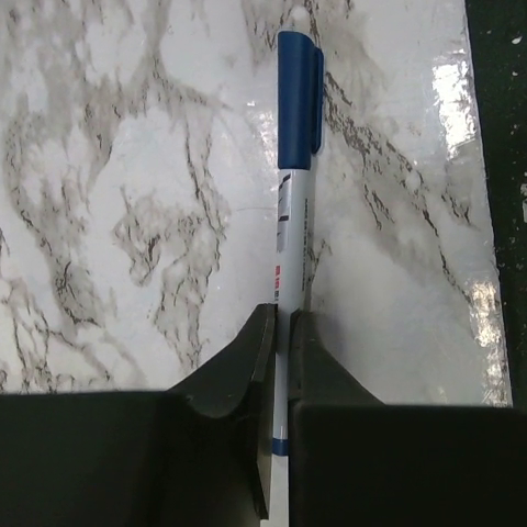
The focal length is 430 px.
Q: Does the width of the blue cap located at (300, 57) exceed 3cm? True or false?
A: False.
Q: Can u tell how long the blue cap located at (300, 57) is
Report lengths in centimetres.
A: 4.1
